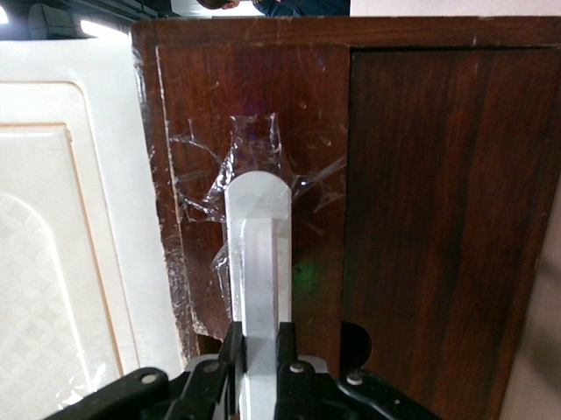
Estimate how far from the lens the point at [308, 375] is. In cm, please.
11.1 centimetres
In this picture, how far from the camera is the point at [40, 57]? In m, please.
0.155 metres
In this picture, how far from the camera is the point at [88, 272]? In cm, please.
19.1 centimetres
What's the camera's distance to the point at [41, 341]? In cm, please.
20.7 centimetres
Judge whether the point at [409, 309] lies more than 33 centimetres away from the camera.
Nope
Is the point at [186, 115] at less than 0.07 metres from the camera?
Nope
